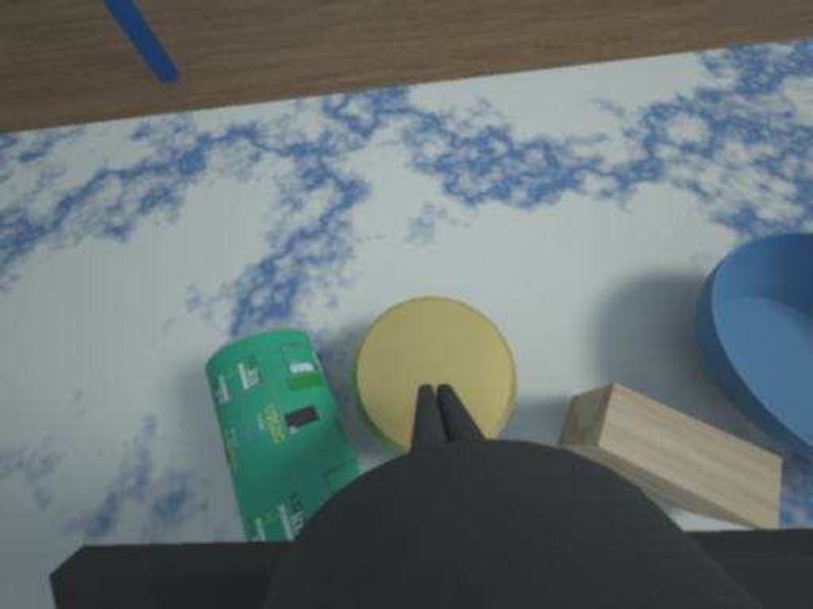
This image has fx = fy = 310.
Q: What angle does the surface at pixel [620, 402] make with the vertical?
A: About 89 degrees.
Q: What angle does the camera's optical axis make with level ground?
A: About 66 degrees.
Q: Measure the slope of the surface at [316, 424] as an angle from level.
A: About 48 degrees.
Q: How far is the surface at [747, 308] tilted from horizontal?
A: About 0 degrees.
